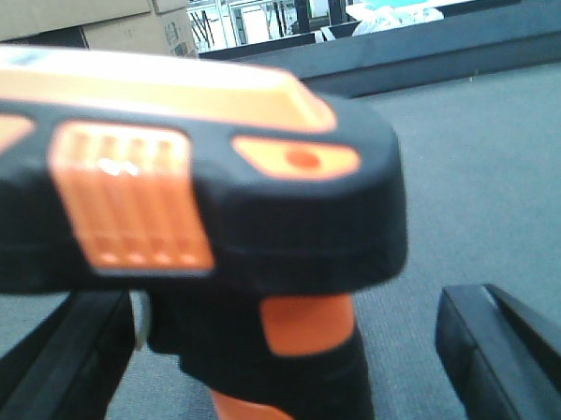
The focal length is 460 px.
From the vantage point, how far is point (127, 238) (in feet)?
0.25

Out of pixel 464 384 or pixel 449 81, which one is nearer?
pixel 464 384

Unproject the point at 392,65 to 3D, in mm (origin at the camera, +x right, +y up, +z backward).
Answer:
(159, 205, -647)

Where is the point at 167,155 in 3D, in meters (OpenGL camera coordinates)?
(-0.020, 0.010, -0.081)

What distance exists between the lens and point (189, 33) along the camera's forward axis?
0.83m

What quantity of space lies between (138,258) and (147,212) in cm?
1.0

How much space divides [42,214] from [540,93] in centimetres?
60.1

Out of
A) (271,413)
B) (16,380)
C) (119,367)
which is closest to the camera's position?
(16,380)

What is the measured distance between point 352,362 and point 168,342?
5.0 cm

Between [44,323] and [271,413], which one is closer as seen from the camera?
[44,323]

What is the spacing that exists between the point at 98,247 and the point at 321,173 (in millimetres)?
41

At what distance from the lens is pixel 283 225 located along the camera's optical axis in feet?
0.27

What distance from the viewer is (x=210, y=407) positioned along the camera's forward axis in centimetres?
23.9

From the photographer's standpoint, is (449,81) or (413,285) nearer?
(413,285)

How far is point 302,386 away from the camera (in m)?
0.12

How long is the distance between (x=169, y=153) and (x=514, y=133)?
46.0cm

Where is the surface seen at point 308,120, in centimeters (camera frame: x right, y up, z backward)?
(0.5, 1.7, -8.6)

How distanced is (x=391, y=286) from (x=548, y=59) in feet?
1.73

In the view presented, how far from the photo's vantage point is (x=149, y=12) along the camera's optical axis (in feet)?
2.18

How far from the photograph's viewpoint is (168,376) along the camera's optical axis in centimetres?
26.2

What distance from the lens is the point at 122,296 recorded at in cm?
10.0

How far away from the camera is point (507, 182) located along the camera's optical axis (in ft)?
1.25

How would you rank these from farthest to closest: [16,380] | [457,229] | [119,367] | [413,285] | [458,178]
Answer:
[458,178]
[457,229]
[413,285]
[119,367]
[16,380]
